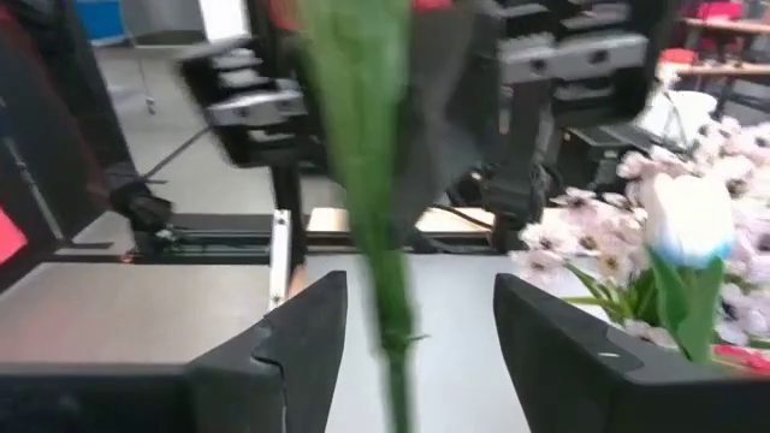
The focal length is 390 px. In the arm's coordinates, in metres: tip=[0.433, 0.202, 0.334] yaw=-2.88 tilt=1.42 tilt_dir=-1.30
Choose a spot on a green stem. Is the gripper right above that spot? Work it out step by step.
Green stem: at (379, 241)
Going straight down, the gripper lands at: (424, 284)
Offset right in the image ≈ -0.010 m
Offset up in the image ≈ -0.011 m, ignoring height (the point only appears above the landing spot because of the viewpoint)
Image right, in the arm's axes = (cos(yaw), sin(yaw)) = (cos(-2.88), sin(-2.88)) = (-0.966, -0.259)
Image up, in the arm's axes = (-sin(yaw), cos(yaw)) = (0.259, -0.966)
Move = offset right × image right + offset up × image up = -0.010 × (-0.966, -0.259) + (-0.011) × (0.259, -0.966) = (0.007, 0.013) m
Target = tip + move = (0.433, 0.202) + (0.007, 0.013) = (0.440, 0.215) m
Length of the move = √(0.007² + 0.013²) = 0.015 m
Lined up (within 0.02 m)? 0.015 < 0.02, so yes
